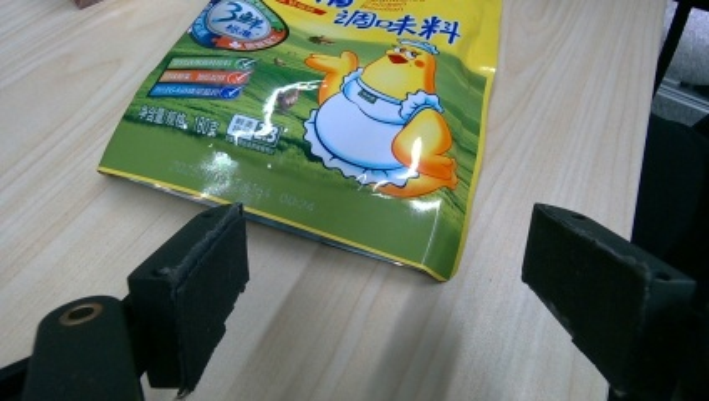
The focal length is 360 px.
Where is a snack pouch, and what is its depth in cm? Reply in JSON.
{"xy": [306, 112], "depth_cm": 13.9}
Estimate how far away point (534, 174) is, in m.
0.157
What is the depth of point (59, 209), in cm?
13.4
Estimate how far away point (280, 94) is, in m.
0.142
